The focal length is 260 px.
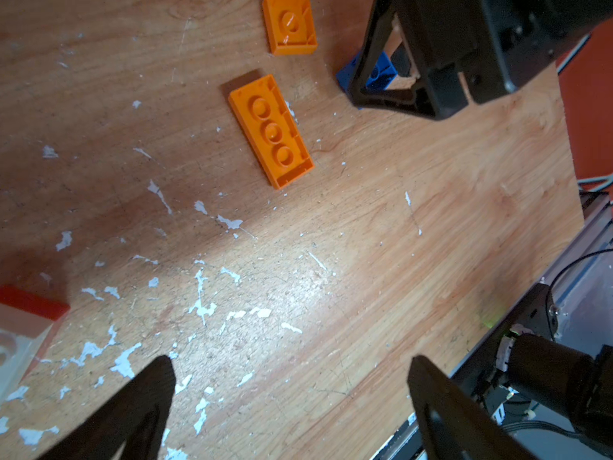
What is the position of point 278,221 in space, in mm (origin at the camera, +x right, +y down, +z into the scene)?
(-21, -6, 189)

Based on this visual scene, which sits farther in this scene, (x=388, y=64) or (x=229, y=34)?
(x=388, y=64)

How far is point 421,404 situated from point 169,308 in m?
0.143

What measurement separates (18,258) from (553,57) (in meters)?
0.264

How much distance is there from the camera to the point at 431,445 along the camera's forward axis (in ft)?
0.274

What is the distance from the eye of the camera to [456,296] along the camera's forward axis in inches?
11.25

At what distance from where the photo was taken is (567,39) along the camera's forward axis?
0.357ft

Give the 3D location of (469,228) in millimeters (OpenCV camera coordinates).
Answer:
(173, -2, 289)

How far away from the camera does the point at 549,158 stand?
35.6cm

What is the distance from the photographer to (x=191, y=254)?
16.3cm

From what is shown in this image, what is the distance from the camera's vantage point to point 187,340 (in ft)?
0.542

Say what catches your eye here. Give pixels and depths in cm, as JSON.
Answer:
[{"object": "red brick", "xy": [26, 302], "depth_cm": 12.2}]

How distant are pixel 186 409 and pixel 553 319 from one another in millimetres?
448

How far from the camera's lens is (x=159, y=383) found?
8.8cm

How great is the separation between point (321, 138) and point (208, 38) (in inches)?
3.86

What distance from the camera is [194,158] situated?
160mm

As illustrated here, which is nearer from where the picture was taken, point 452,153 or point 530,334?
point 452,153

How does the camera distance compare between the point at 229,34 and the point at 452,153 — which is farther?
the point at 452,153
